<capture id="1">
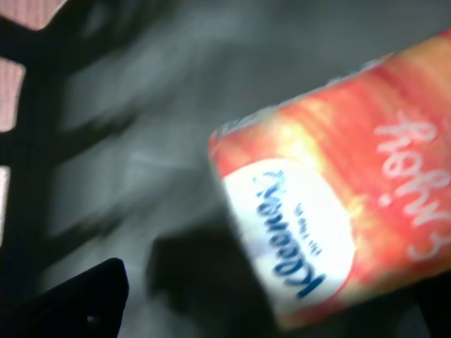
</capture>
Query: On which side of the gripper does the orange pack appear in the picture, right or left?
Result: right
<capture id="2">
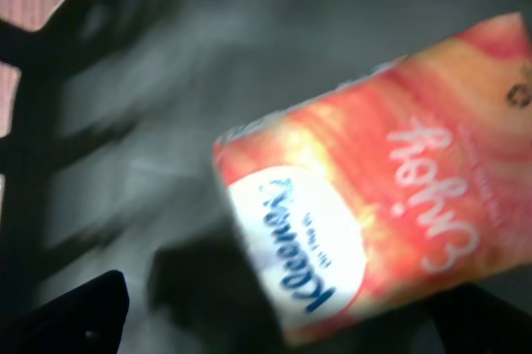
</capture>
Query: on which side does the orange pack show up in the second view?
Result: right
